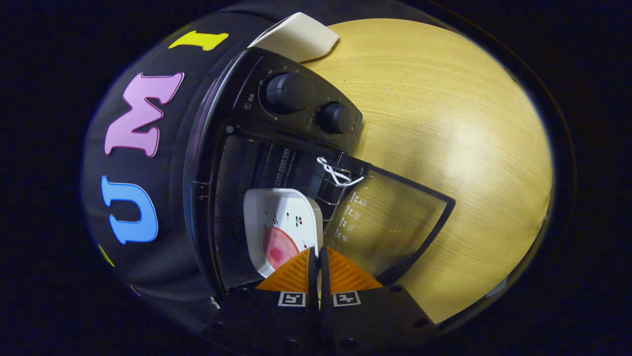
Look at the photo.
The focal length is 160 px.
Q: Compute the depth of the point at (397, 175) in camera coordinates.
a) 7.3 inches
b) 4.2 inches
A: a)
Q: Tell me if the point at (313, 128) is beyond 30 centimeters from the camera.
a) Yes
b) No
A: b)
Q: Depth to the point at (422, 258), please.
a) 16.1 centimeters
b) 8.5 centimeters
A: a)
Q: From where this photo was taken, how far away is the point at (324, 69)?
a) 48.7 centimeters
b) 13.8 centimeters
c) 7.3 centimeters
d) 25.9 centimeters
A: d)
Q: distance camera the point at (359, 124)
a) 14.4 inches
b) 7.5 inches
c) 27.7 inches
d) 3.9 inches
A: b)
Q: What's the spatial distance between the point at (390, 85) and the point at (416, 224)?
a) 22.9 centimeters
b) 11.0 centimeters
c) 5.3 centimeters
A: a)
